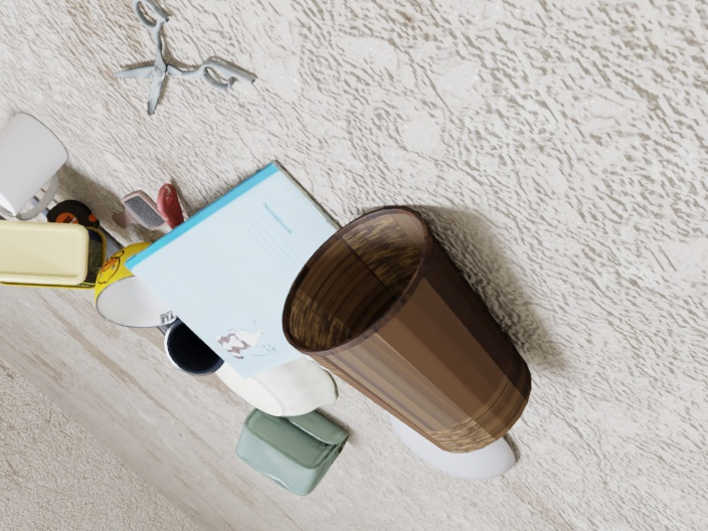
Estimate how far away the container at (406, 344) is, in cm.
70.8
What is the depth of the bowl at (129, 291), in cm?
107.9
